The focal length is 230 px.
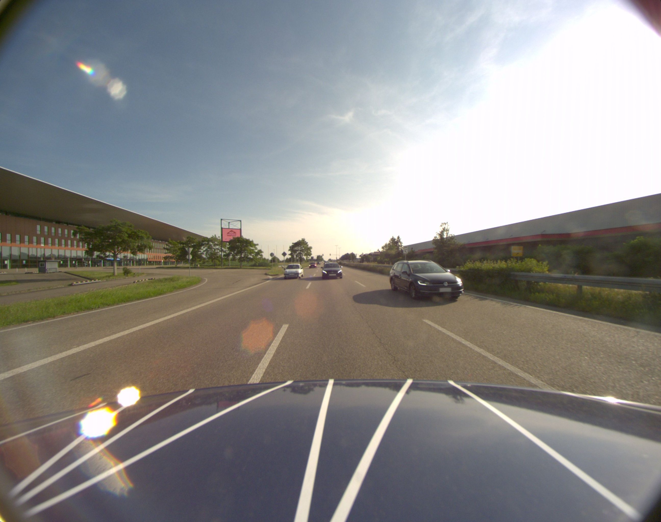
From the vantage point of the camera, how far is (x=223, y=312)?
8.13 metres

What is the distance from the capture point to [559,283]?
7552mm

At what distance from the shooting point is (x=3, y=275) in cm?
4093

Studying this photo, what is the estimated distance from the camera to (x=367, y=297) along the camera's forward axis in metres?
10.6

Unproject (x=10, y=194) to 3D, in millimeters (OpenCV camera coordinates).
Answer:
(-82926, -17829, 59908)

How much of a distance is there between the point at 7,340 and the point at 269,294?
838 centimetres

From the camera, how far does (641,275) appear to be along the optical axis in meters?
21.9

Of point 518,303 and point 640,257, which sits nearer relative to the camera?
point 518,303

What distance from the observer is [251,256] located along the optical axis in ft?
225

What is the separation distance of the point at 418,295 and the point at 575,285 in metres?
5.03

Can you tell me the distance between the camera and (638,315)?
17.6 ft

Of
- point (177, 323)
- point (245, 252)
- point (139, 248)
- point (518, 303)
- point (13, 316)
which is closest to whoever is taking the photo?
point (177, 323)

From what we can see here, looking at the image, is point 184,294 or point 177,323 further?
point 184,294

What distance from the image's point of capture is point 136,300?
11376 mm

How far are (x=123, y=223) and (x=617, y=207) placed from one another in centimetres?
7049

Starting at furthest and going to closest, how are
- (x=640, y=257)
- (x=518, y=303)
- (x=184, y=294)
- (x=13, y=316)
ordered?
(x=640, y=257)
(x=184, y=294)
(x=13, y=316)
(x=518, y=303)

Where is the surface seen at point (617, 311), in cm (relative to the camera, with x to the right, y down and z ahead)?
(700, 117, 569)

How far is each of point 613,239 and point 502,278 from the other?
3799 cm

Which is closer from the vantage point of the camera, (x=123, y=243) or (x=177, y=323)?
(x=177, y=323)

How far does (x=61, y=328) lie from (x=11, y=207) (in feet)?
353

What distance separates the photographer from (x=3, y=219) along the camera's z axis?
68.5 m

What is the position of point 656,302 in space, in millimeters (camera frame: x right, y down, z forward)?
(7057, 840, 5045)

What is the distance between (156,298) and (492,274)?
16950 millimetres
